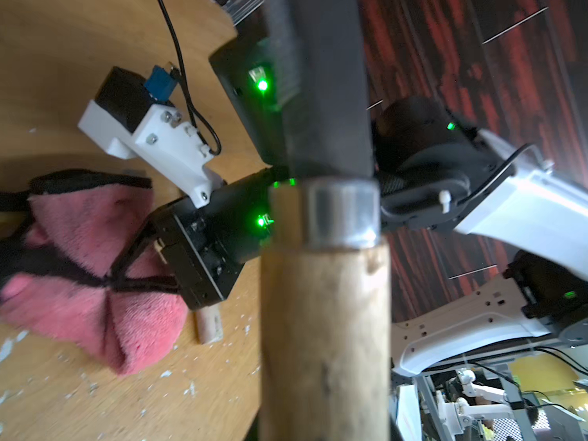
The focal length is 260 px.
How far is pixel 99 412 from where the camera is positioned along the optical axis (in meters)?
0.205

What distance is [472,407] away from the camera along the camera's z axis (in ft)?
3.330

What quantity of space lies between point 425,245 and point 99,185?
0.657 meters

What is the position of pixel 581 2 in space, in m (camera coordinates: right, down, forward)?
(0.541, -0.386, 0.451)

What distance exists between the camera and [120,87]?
0.575ft

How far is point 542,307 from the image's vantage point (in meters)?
0.255

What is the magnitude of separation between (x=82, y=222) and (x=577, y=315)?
43.2 cm

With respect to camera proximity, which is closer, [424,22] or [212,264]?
[212,264]

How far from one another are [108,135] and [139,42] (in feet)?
0.883

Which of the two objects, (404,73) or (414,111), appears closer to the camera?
(414,111)

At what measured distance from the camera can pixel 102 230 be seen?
0.204 m

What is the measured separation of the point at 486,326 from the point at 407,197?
9.93 inches

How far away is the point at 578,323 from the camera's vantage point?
0.229m

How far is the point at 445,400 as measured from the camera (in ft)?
3.499

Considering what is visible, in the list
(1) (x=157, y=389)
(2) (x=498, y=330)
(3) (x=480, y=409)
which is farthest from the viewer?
(3) (x=480, y=409)

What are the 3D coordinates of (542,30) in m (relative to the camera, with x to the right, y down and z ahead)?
(0.491, -0.352, 0.480)

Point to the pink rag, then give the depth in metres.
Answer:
(95,311), 0.200 metres

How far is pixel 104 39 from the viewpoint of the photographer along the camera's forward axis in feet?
1.075
